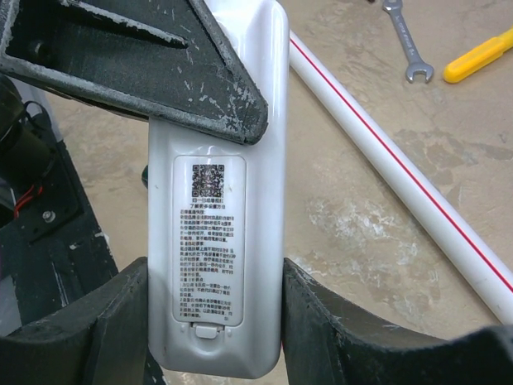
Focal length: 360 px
(1) If you want to line up with the white pipe at (512, 302), is it a left or a right move?
Solution: Right
(2) In gripper-forward terms, how far away is the white pipe at (512, 302) from the tips, in centimeters?
Solution: Approx. 2.5 cm
